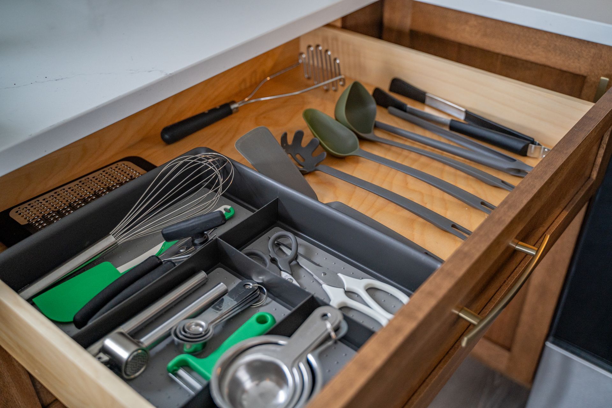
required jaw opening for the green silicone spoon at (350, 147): 6.5 cm.
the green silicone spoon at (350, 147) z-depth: 94.5 cm.
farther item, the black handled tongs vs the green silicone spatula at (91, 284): The black handled tongs.
